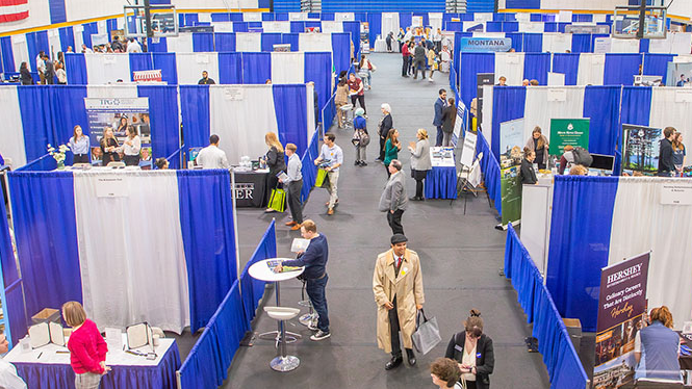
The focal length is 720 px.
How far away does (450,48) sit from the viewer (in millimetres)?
28042

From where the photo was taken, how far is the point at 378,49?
38.9 m

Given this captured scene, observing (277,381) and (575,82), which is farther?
(575,82)

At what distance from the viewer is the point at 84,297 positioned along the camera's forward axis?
28.8ft

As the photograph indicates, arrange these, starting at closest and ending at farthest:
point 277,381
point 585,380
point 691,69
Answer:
point 585,380
point 277,381
point 691,69

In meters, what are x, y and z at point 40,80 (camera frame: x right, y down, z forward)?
(-10.12, -3.76, 24.75)

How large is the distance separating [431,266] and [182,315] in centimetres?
374

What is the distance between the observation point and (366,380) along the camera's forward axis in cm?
770

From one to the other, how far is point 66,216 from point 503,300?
5.51 m

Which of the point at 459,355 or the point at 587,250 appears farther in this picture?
the point at 587,250

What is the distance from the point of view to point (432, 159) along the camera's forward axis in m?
14.1

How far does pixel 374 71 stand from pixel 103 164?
1827 cm

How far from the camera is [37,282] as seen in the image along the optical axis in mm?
8704

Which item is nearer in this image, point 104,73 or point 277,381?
point 277,381

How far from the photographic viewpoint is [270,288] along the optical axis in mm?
10177

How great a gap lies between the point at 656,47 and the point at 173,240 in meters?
20.6

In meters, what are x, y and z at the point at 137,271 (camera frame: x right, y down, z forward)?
(-2.45, 0.92, 8.65)

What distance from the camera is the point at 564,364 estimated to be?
6769mm

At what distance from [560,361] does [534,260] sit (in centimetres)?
209

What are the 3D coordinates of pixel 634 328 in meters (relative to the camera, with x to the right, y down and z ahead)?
(2.70, 1.25, 6.58)

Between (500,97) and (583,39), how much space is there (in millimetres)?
12075

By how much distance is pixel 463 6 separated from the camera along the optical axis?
38890 mm

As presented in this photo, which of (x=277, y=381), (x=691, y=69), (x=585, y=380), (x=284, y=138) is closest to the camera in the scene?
(x=585, y=380)
